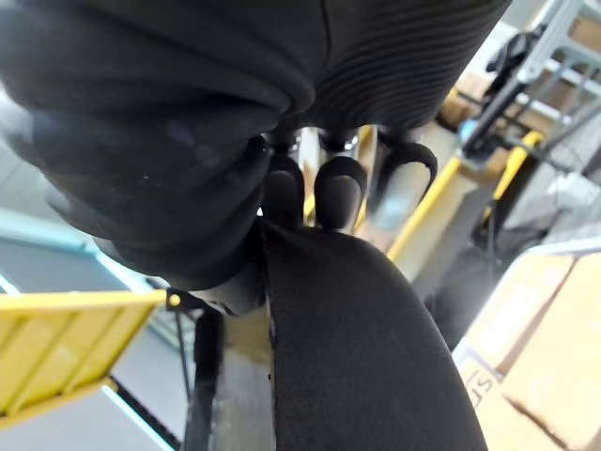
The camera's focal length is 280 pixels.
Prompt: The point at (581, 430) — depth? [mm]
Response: 264 millimeters from the camera.

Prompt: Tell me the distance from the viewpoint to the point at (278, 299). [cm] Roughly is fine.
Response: It's roughly 7 centimeters from the lens.

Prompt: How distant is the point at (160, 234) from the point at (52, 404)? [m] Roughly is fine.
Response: Somewhere around 0.99 meters.

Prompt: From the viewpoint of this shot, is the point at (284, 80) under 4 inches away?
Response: yes

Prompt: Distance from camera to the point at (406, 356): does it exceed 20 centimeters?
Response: no

